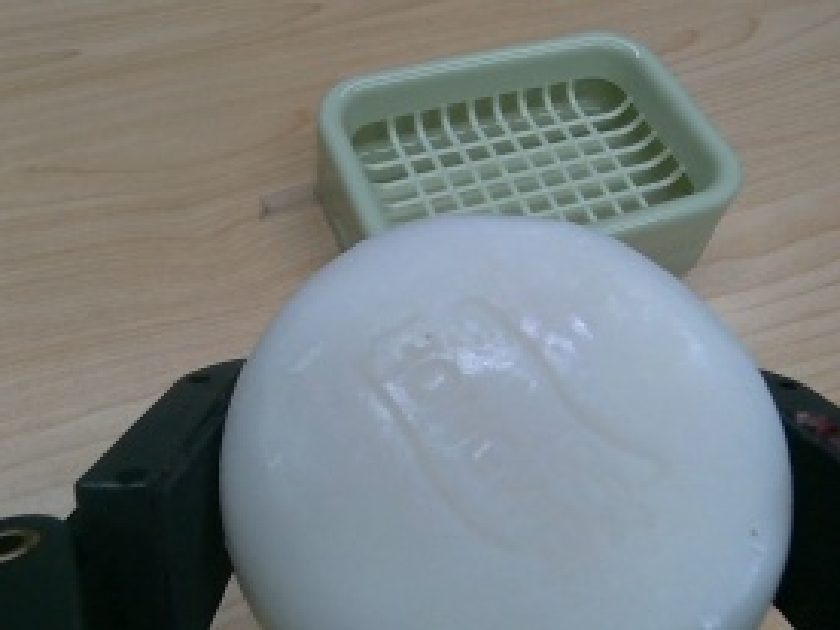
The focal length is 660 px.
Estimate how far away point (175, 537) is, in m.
0.068
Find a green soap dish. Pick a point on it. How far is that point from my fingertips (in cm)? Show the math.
Where the fingertips would meet: pixel (473, 409), depth ≈ 11.4 cm
Green soap dish: pixel (552, 129), depth ≈ 22.9 cm
Forward = object depth - fingertip depth = 22.9 - 11.4 = 11.5 cm
Right of the fingertips ≈ 3.7 cm
Down from the fingertips ≈ -9.0 cm
Total distance = √(forward² + right² + down²) = √(11.5² + 3.7² + (-9.0)²) = 15.1 cm
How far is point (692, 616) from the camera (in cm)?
6.3
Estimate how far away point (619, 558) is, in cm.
6.5
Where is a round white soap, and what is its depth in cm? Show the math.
Position in the image: (509, 500)
Opposite edges: (223, 473), (786, 473)
Apparent size = 786 - 223 = 563 px
True size ≈ 6.1 cm
Depth = focal length · true size / apparent size = 660 · 6.1 / 563 = 7.2 cm
